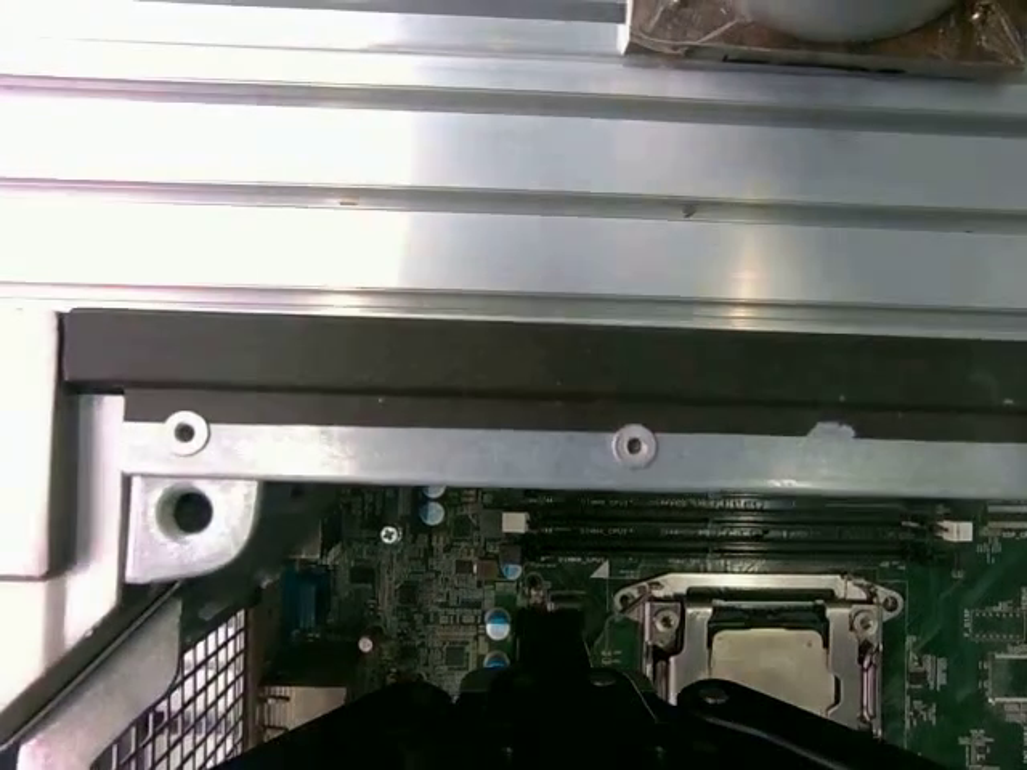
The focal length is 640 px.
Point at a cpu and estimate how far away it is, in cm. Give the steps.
Location: (774, 661)
Edges: (714, 637), (835, 679)
Size in the image = sqrt((835 - 714)**2 + (679 - 637)**2) = 128 px
Physical size ~ 4.5 cm
Distance from the camera = focal length * physical size / size in the image = 640 * 4.5 / 128 = 22.5 cm
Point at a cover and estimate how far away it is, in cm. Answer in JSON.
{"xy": [674, 616], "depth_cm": 21.4}
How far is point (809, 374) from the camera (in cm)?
7.2
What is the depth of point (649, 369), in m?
0.07
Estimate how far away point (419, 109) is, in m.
0.25
